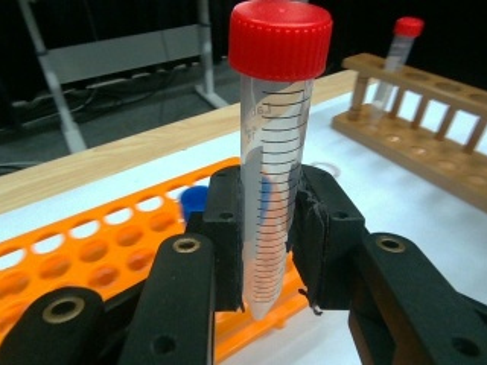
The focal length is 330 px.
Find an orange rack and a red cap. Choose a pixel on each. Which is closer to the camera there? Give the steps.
Orange rack: at (90, 251), depth ≈ 20.4 cm
Red cap: at (280, 28), depth ≈ 5.2 cm
Depths: 5.2 < 20.4
Answer: red cap
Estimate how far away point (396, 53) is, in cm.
31.7
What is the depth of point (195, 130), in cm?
44.5
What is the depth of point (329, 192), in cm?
8.4
